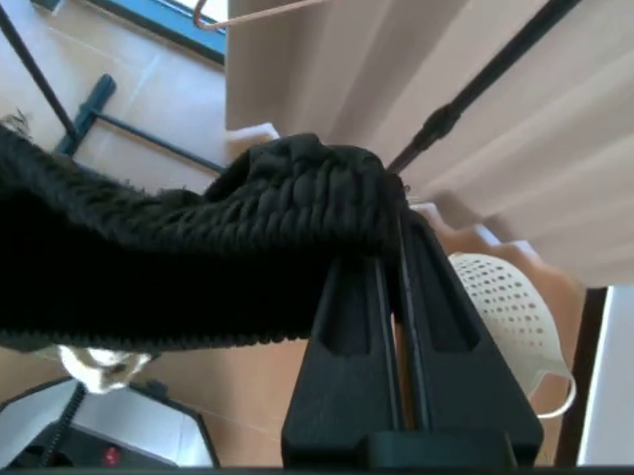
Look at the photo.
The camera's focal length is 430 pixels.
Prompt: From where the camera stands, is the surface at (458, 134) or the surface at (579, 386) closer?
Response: The surface at (458, 134)

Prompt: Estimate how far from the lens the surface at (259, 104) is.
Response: 1.22 m

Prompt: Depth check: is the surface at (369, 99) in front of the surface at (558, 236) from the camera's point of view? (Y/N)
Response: Y

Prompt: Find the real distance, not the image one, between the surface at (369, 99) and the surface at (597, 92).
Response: 0.48 m

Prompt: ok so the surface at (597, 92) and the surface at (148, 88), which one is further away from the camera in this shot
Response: The surface at (148, 88)

